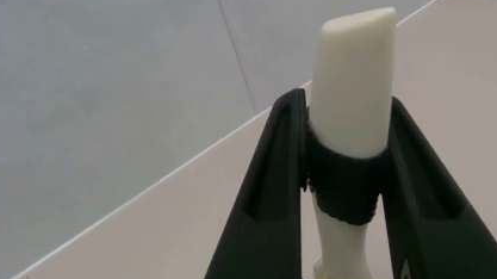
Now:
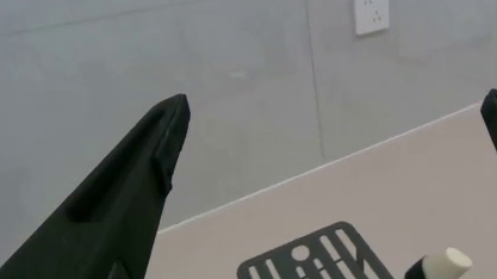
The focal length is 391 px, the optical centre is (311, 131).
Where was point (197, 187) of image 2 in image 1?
[93, 183]
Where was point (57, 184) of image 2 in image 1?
out of view
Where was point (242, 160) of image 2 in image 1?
[147, 134]
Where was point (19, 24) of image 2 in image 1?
out of view
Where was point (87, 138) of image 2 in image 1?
out of view
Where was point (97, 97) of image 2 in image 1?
out of view
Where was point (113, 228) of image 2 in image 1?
on the gripper
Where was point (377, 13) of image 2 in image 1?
out of view
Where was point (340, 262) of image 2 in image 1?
out of view
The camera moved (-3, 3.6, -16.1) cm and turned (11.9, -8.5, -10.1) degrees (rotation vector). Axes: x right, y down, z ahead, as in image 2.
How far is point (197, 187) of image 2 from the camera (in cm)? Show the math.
Same point in image 1: (93, 183)
Lens distortion: small
Corrected for the turn = (93, 183) rotated by (-11.9, 8.5, 10.1) degrees = (145, 228)
Parallax in x = 145 - 197 = -52 px
Pixels from centre = 145 - 311 = -166 px
Depth = (focal length * move right - pixels from centre * move ahead) / parallax = (391 * (-3) - (-166) * (-16.1)) / (-52) = (-1173 - 2672.6) / (-52) = -3845.6 / (-52) = 74.0 cm
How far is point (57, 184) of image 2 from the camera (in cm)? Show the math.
Same point in image 1: out of view, so can't triangulate
Depth by eye ≈ 59.6 cm
